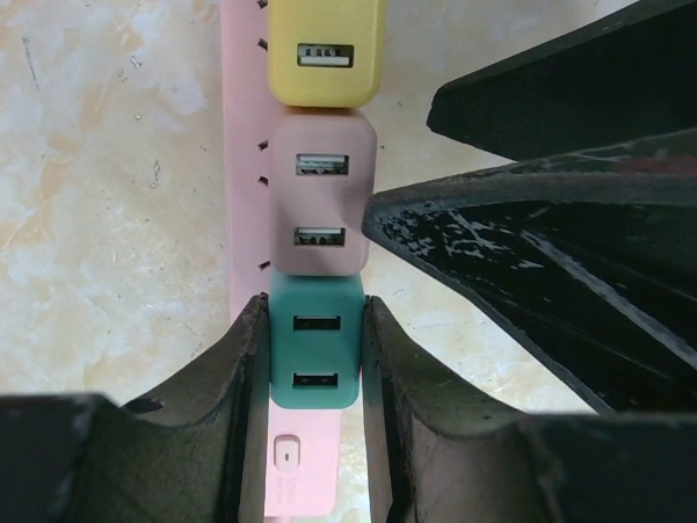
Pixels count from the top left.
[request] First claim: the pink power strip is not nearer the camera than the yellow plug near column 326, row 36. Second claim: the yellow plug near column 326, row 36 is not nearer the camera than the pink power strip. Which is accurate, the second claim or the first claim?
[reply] the first claim
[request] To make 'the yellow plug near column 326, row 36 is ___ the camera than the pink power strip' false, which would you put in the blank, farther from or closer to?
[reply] farther from
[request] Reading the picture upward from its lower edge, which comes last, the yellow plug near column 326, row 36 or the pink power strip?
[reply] the yellow plug
